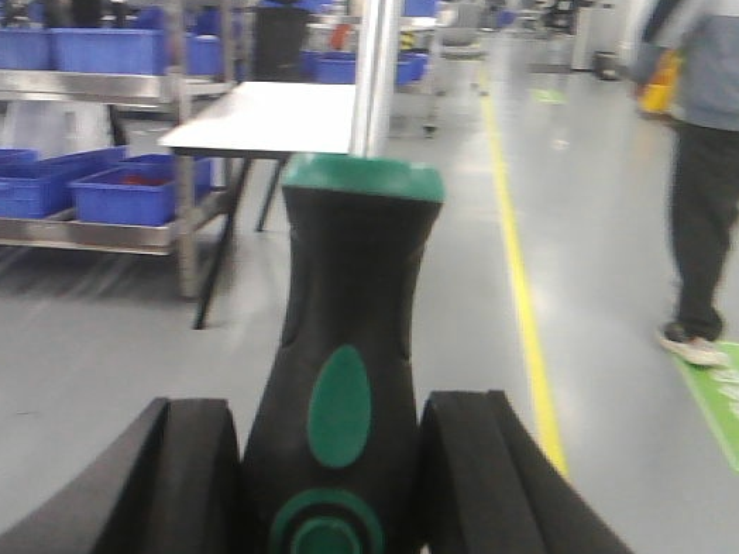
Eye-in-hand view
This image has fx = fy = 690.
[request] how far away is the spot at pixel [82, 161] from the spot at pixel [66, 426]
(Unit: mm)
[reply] 1345
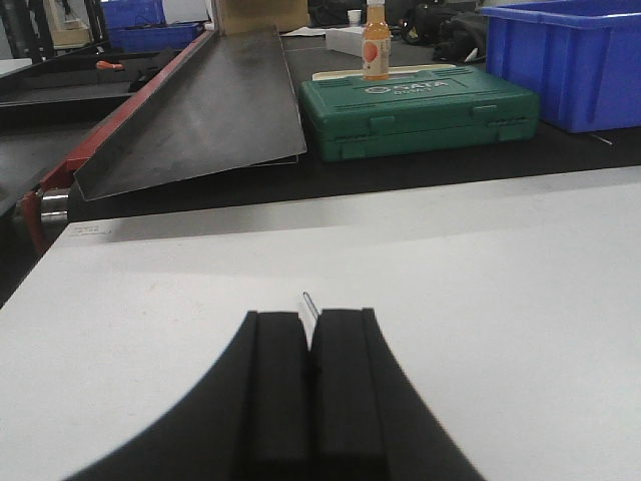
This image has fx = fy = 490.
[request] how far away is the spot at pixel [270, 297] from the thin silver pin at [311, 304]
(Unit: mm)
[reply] 48
